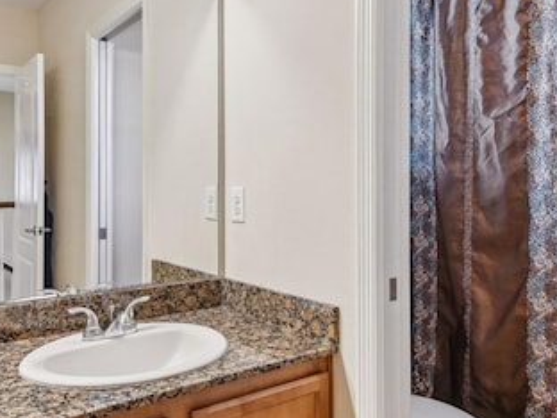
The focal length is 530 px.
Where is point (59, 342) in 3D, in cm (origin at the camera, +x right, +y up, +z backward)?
(-55, -33, -133)

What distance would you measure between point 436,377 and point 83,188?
162 cm

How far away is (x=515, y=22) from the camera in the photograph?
198cm

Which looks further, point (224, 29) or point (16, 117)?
point (224, 29)

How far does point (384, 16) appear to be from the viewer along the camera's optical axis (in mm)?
1287

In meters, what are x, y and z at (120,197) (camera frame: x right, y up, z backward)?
(-0.52, 0.04, -1.71)

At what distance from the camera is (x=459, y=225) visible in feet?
7.13

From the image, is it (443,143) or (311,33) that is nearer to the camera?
(311,33)

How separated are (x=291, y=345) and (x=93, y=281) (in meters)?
0.63

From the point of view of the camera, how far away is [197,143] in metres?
1.76

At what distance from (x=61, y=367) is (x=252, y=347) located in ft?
1.54

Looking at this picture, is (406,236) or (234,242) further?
(234,242)

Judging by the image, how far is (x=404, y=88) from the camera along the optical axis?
1.33 m

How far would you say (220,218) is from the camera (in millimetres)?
1749

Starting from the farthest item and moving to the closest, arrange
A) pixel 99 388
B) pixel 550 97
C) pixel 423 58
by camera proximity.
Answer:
pixel 423 58, pixel 550 97, pixel 99 388

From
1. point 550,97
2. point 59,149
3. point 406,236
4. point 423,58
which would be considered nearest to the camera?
point 406,236

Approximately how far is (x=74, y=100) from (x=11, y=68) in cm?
20

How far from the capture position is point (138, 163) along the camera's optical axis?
1.74 m

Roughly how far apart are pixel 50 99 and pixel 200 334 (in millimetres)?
811

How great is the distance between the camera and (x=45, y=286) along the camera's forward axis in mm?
1473

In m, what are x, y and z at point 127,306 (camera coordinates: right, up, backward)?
(-0.44, -0.28, -1.52)

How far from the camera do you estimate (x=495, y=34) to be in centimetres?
204

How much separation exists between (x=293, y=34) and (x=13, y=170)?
880mm
